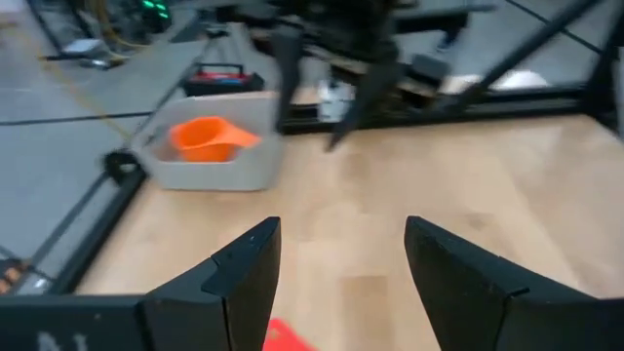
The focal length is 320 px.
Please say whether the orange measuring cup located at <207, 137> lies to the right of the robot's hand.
No
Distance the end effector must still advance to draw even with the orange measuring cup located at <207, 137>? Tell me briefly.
38.4 centimeters or so.
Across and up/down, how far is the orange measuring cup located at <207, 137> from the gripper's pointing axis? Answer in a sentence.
The gripper should go 17.8 centimeters to the left and 5.3 centimeters down.
